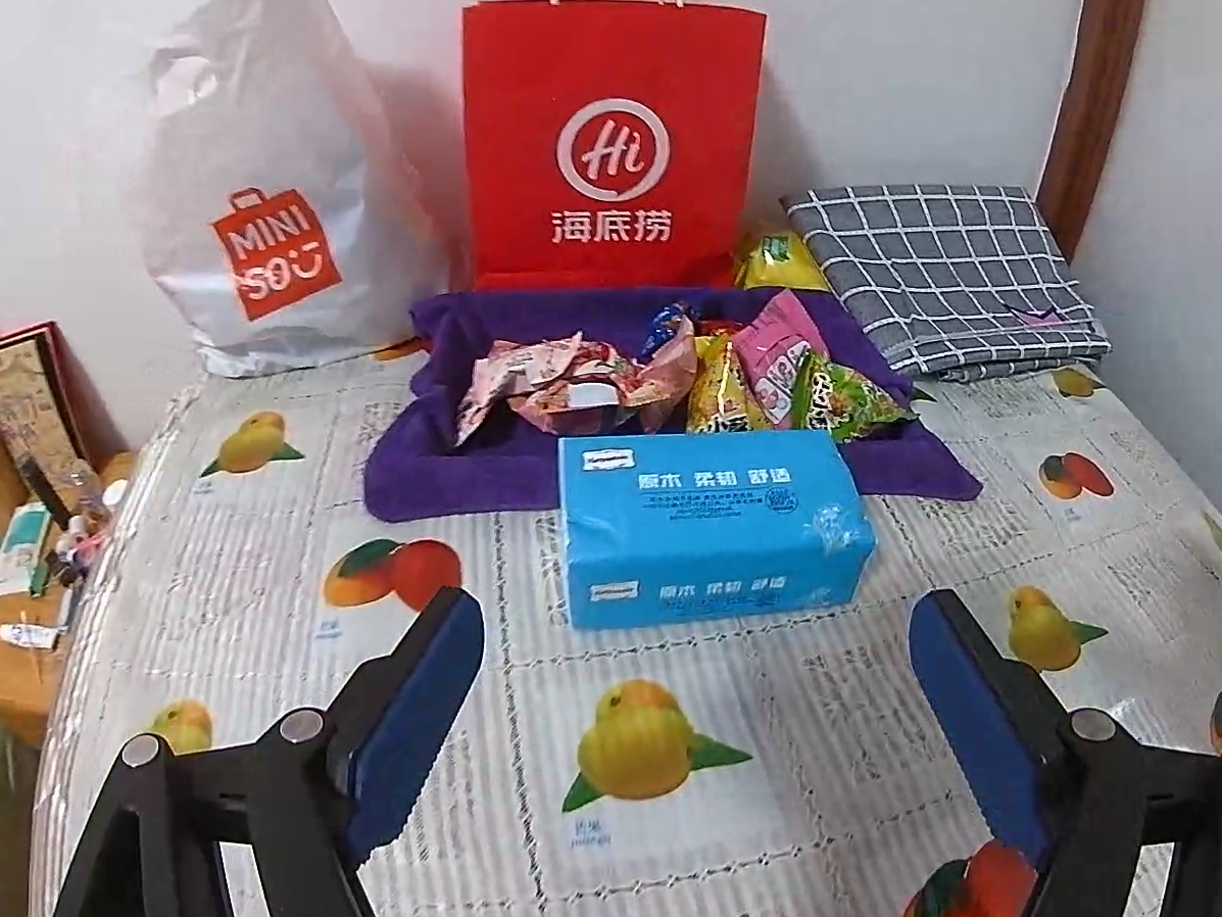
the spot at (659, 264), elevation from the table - 54 millimeters
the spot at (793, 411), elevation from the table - 29 millimeters
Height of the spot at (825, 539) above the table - 54 millimeters
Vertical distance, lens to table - 281 millimeters
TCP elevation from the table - 171 millimeters
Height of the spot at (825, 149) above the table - 133 millimeters
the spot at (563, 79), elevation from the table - 212 millimeters
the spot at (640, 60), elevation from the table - 227 millimeters
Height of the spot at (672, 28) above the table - 253 millimeters
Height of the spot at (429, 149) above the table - 135 millimeters
